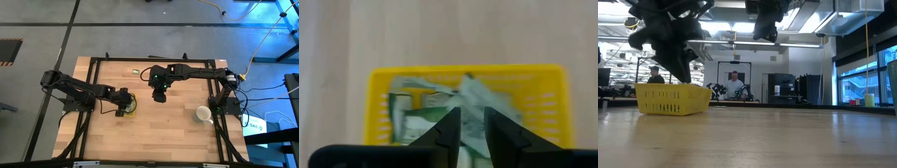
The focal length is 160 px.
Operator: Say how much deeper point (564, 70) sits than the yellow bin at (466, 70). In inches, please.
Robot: 1.7 in
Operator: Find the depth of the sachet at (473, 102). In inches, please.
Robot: 5.3 in
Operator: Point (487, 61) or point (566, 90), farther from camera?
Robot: point (487, 61)
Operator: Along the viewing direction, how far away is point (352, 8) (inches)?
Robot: 8.5 in
